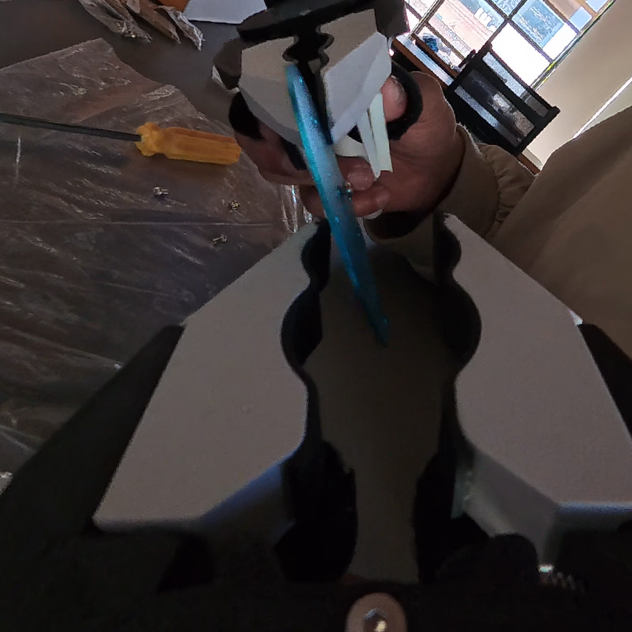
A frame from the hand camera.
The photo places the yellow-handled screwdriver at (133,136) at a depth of 10.8in.
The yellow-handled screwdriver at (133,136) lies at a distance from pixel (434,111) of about 6.3in.
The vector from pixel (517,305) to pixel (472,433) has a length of 1.3in.
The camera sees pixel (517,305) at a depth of 3.7in.
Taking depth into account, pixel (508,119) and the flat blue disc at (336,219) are 94.1in apart.
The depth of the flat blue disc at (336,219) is 5.1in.
